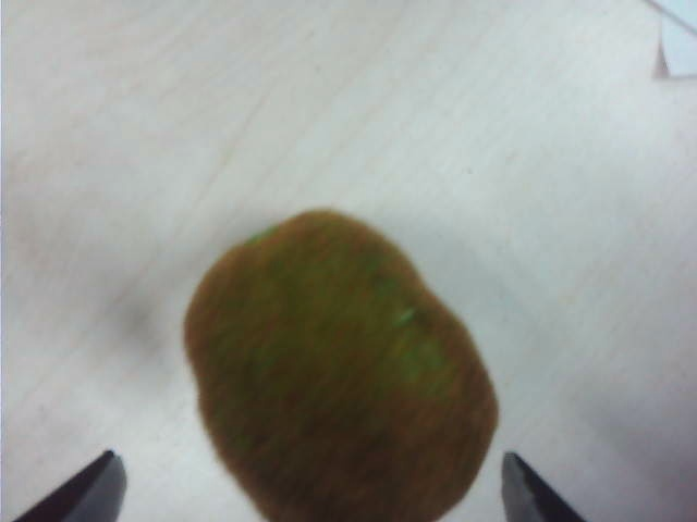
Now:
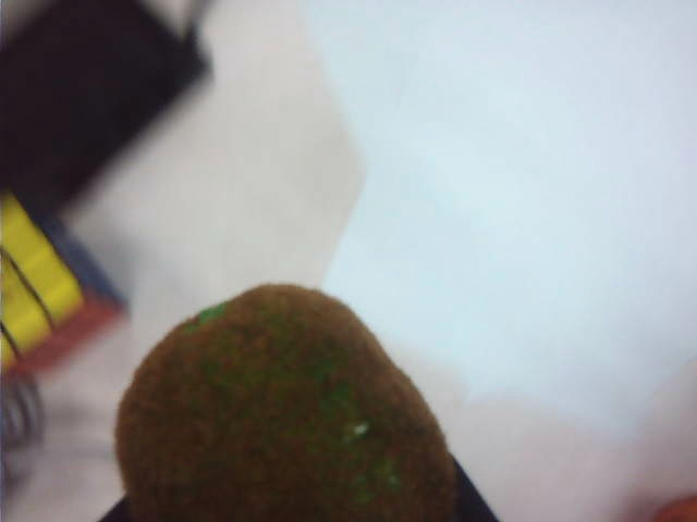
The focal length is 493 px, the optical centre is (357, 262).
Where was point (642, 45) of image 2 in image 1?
out of view
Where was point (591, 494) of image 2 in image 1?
out of view
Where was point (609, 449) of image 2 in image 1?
out of view
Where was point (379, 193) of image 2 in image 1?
out of view
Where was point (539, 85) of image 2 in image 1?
out of view
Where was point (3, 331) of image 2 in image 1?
out of view
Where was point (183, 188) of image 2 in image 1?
out of view
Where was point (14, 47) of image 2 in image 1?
out of view
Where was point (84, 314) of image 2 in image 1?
out of view
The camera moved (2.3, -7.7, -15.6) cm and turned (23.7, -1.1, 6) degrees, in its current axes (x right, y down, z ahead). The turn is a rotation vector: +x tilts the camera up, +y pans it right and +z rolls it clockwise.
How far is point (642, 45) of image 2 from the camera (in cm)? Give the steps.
In image 1: out of view, so can't triangulate
Estimated depth ≈ 34.7 cm
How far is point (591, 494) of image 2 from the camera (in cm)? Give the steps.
In image 1: out of view, so can't triangulate
Estimated depth ≈ 29.7 cm
